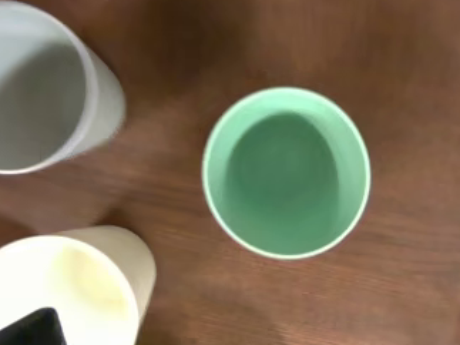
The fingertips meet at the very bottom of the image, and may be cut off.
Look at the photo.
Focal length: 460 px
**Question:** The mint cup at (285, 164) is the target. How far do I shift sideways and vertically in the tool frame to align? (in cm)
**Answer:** Move the gripper 0.3 cm left and 5.4 cm down.

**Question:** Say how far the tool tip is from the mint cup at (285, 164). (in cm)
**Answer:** It's 19.9 cm.

